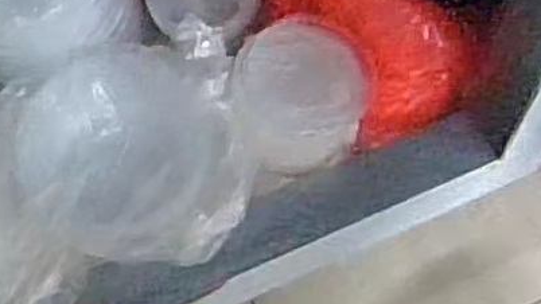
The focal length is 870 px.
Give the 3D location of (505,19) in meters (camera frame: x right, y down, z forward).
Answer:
(0.183, -0.103, 0.674)

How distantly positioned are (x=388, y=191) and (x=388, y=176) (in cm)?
1.3

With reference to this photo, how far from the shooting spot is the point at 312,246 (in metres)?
0.737

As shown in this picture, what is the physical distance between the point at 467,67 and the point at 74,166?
323 mm

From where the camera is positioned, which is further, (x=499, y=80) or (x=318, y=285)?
(x=318, y=285)

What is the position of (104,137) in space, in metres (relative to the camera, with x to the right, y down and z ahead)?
(-0.128, -0.011, 0.670)

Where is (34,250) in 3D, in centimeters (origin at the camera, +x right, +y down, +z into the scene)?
(-15.9, 6.6, 58.8)

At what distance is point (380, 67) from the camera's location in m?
0.708

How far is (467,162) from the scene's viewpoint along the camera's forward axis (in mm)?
731

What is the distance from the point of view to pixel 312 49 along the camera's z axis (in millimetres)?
688

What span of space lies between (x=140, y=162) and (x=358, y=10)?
22.4 cm

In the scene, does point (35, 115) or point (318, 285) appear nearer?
point (35, 115)

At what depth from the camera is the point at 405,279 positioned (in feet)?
3.091

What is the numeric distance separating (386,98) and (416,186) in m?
0.081

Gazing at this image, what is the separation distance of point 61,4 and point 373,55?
25.4 centimetres

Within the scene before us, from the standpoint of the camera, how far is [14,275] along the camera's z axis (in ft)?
1.909

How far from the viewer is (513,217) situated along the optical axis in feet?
3.184

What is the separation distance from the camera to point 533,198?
0.971m

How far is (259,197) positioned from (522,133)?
22.1 centimetres

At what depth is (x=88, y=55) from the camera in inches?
26.77

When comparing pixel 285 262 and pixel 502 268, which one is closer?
pixel 285 262
